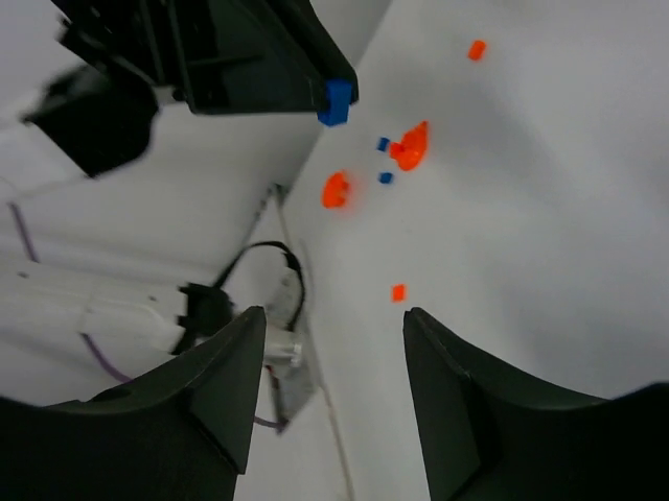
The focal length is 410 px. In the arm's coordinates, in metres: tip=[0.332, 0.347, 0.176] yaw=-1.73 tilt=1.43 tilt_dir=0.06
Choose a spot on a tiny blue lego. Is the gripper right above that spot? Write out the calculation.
Tiny blue lego: pixel (340, 89)
Spot straight below the gripper: (599, 365)
Error right in the image: about 0.025 m (measured parallel to the ground, though from here the point appears left of the landing spot)
Error up in the image: about 0.081 m
Image right, in the arm's axes = (cos(yaw), sin(yaw)) = (cos(-1.73), sin(-1.73)) = (-0.159, -0.987)
Image up, in the arm's axes = (-sin(yaw), cos(yaw)) = (0.987, -0.159)
Move = error right * image right + error up * image up = 0.025 * (-0.159, -0.987) + 0.081 * (0.987, -0.159) = (0.076, -0.038) m
New position = tip + move = (0.332, 0.347) + (0.076, -0.038) = (0.408, 0.309) m
Length of the move = sqrt(0.076^2 + (-0.038)^2) = 0.085 m
Lined up (within 0.02 m)? 0.085 >= 0.02, so no
